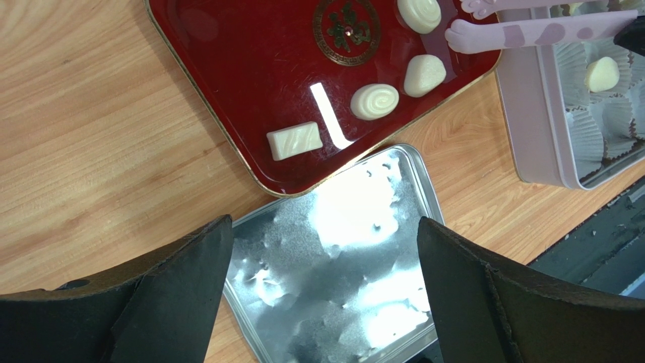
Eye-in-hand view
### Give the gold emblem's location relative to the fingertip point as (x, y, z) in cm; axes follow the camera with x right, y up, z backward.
(1.5, 14.4, -9.5)

